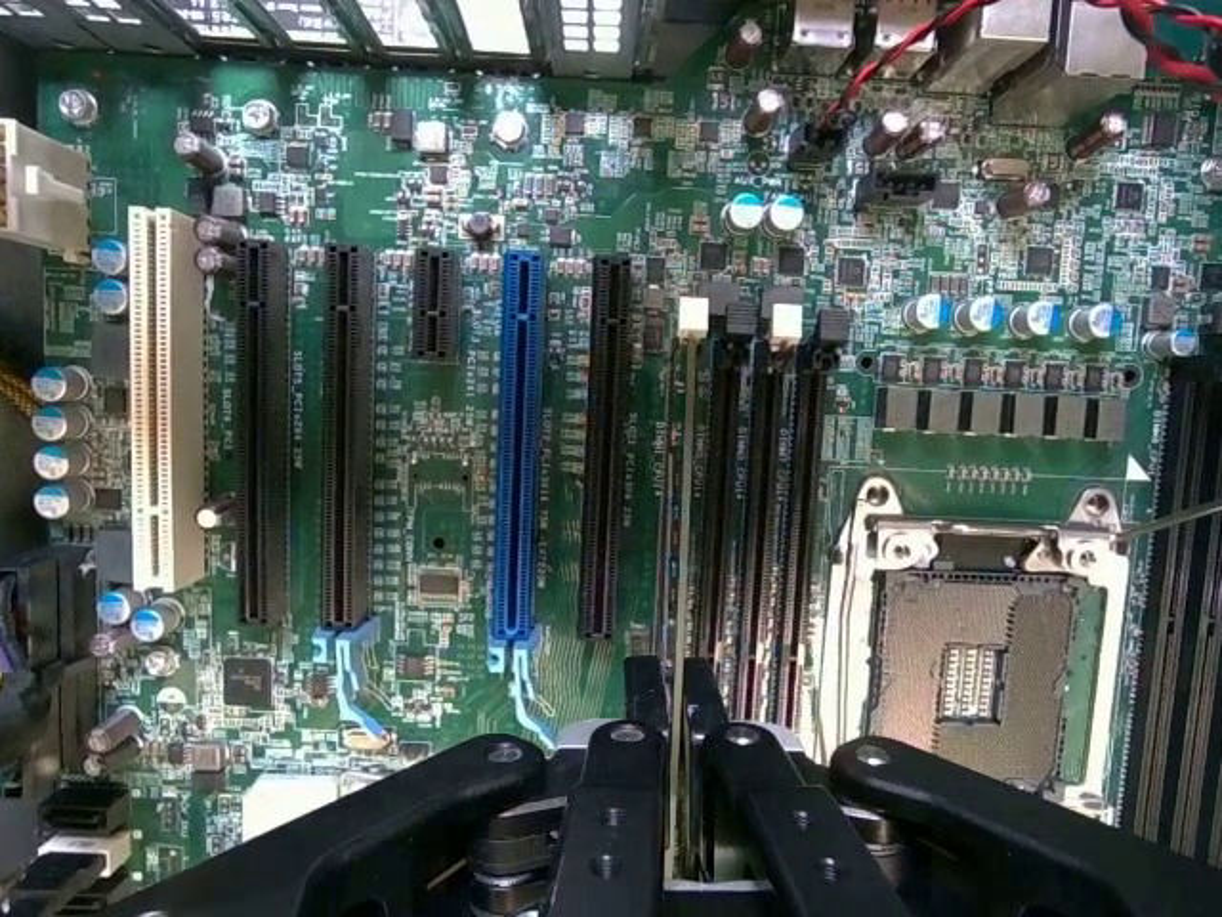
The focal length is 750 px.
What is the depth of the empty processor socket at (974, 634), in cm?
19.6
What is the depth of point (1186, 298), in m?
0.183
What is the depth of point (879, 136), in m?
0.170
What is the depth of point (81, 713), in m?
0.181
